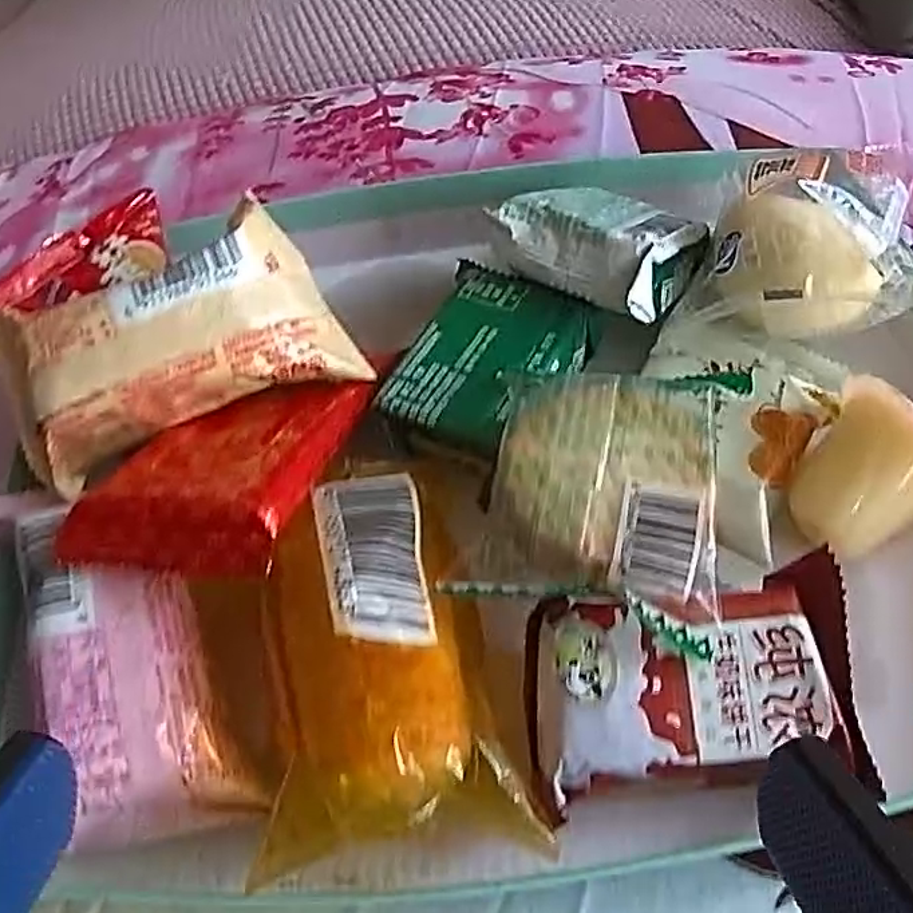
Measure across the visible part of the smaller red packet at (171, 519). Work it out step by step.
Real span ~ 7.2 cm
Edge pixels: (65, 562), (336, 453)
Span in the image = sqrt((336 - 65)**2 + (562 - 453)**2) = 292 px
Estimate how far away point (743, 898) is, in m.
0.16
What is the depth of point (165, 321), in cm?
20.4
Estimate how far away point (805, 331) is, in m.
0.23
